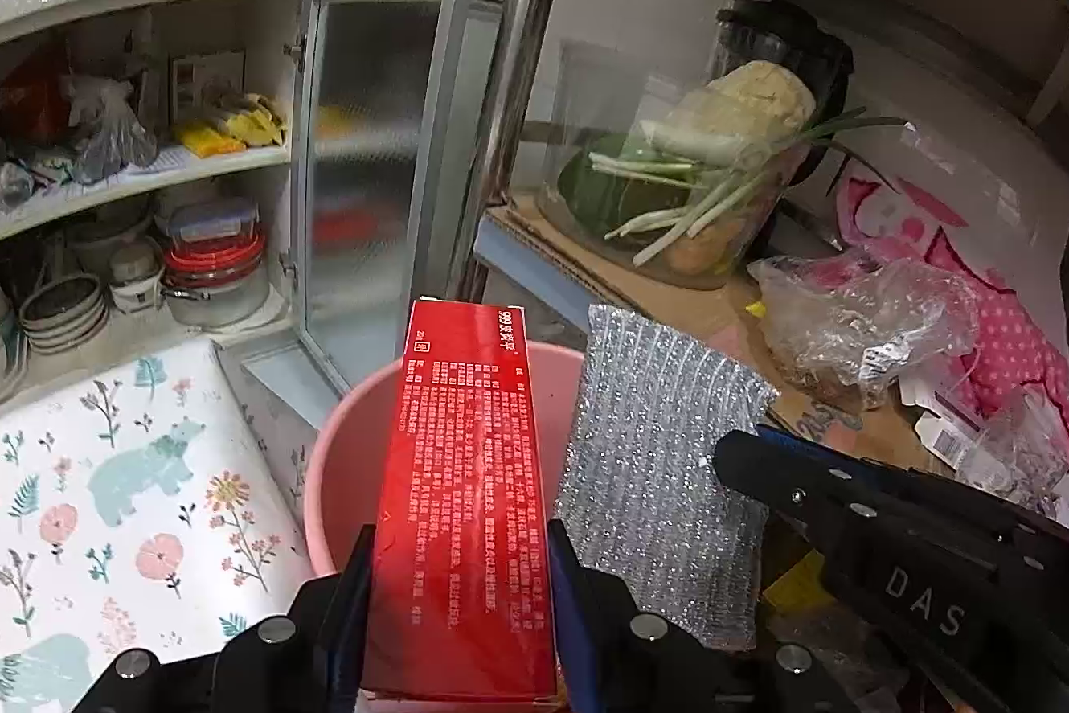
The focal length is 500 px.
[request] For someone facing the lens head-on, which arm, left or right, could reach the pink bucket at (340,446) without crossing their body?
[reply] right
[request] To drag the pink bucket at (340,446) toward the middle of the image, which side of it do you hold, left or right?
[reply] right
